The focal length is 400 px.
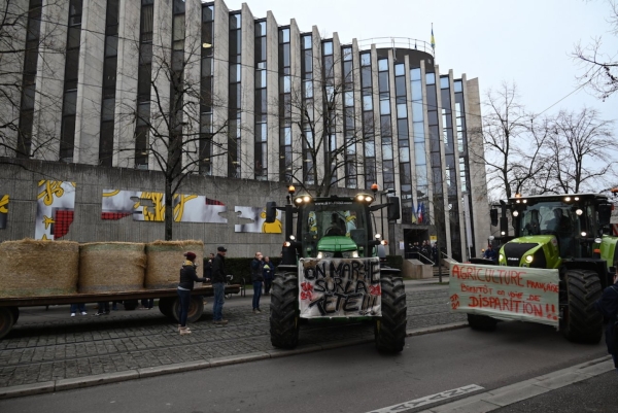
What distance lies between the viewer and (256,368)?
6.35m

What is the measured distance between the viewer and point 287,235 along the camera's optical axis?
851 centimetres

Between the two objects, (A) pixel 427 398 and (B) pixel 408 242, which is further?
(B) pixel 408 242

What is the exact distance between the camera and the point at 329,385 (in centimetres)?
552

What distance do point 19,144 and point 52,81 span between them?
12208 mm

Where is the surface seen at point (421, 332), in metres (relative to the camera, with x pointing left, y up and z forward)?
(-2.48, -2.77, 8.83)

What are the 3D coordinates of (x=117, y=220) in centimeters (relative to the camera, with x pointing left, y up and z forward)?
(842, -64, 1767)

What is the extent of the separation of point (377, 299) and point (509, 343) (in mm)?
3262

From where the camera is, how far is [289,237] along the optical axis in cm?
846

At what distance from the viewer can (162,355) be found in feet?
22.8

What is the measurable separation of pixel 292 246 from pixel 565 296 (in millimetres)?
5613

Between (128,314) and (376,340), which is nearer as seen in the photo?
(376,340)

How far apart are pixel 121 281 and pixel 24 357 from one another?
9.98 ft

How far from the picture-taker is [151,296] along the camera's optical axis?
996cm

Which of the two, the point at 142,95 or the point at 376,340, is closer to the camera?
the point at 376,340

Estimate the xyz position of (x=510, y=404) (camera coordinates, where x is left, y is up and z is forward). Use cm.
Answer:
(-244, -239, 485)

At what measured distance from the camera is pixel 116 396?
5234mm

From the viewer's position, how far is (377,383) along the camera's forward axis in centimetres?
555

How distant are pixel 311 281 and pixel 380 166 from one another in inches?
940

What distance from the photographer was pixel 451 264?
9141 mm

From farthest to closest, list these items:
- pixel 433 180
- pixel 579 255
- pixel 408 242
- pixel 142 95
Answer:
pixel 433 180 > pixel 408 242 > pixel 142 95 > pixel 579 255

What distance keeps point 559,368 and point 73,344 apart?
8.75 m

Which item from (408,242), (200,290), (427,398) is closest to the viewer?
(427,398)
